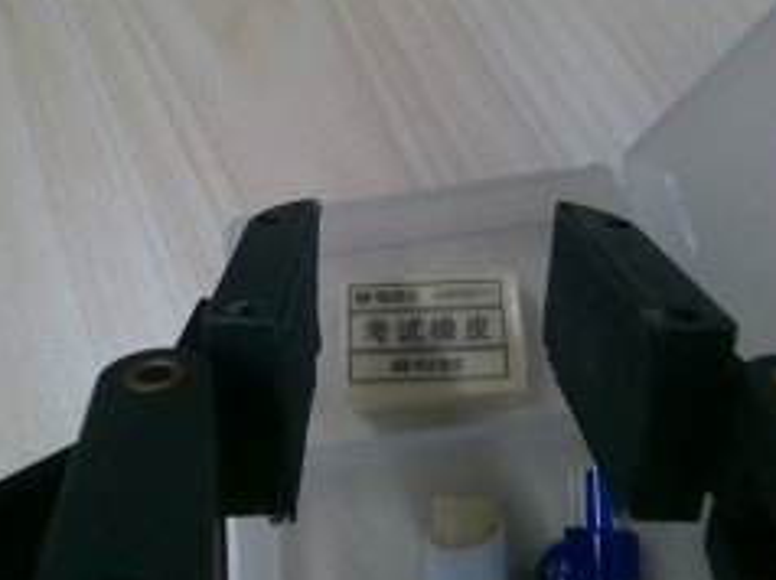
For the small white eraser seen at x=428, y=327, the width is 3 cm.
